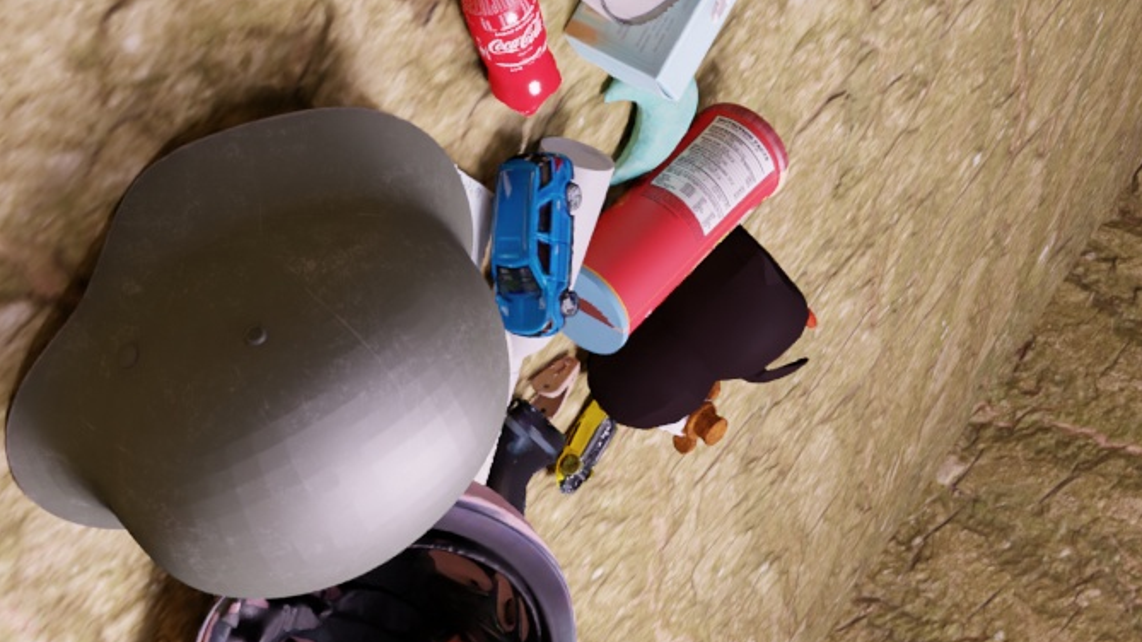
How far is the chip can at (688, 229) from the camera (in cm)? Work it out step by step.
Edge pixels: (769, 124), (563, 333)
Actual size across the view: about 22.1 cm
Apparent size = sqrt((769 - 563)^2 + (333 - 124)^2) = 293 px
Focal length: about 1570 px
Distance = focal length * actual size / apparent size = 1570 * 22.1 / 293 = 118.4 cm
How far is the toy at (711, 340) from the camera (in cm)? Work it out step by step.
Edge pixels: (615, 423), (786, 273)
Actual size across the view: about 18.3 cm
Apparent size = sqrt((786 - 615)^2 + (423 - 273)^2) = 227 px
Distance = focal length * actual size / apparent size = 1570 * 18.3 / 227 = 126.6 cm
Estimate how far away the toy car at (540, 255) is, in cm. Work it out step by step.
Edge pixels: (540, 150), (523, 337)
Actual size across the view: about 12.0 cm
Apparent size = sqrt((540 - 523)^2 + (337 - 150)^2) = 188 px
Distance = focal length * actual size / apparent size = 1570 * 12.0 / 188 = 100.2 cm
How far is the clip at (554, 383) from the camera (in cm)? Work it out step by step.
Edge pixels: (576, 353), (532, 405)
Actual size across the view: about 5.5 cm
Apparent size = sqrt((576 - 532)^2 + (405 - 353)^2) = 68 px
Distance = focal length * actual size / apparent size = 1570 * 5.5 / 68 = 127.0 cm
